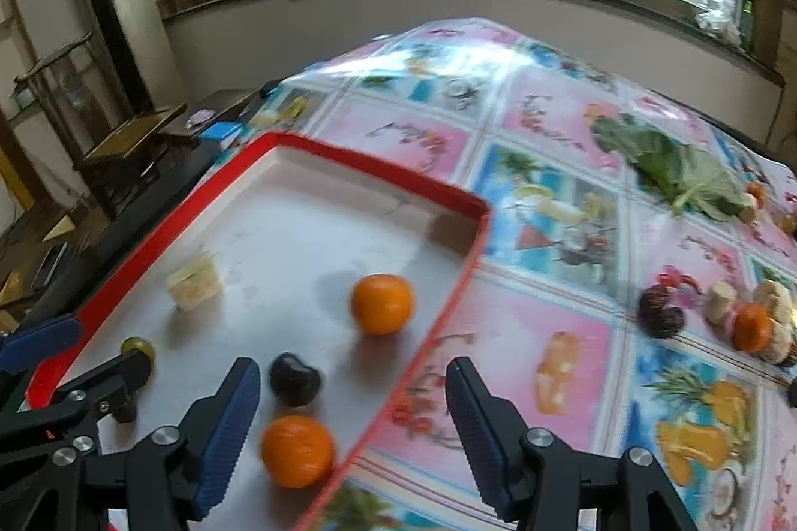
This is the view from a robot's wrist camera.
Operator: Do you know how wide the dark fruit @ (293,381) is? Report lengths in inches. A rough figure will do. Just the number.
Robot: 1
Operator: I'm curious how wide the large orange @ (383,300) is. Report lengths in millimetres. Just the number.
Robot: 32
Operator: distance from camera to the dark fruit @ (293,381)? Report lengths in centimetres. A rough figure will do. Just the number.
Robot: 17
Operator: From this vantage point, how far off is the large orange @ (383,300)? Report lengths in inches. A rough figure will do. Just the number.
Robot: 7
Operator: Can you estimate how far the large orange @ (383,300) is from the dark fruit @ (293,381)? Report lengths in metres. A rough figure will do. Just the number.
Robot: 0.06
